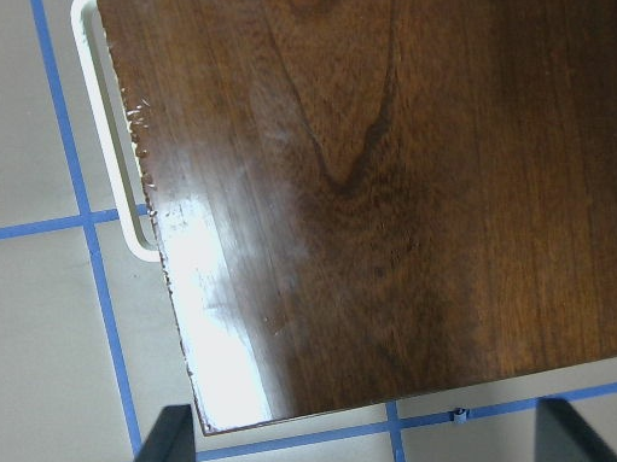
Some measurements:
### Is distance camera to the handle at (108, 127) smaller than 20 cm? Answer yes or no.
no

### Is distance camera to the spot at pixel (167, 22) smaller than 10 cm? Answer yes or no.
no

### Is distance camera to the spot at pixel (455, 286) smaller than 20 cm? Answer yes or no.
no

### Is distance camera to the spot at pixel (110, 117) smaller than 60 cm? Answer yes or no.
yes

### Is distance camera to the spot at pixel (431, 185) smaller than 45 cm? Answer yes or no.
yes

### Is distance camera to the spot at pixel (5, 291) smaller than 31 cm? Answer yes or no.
no

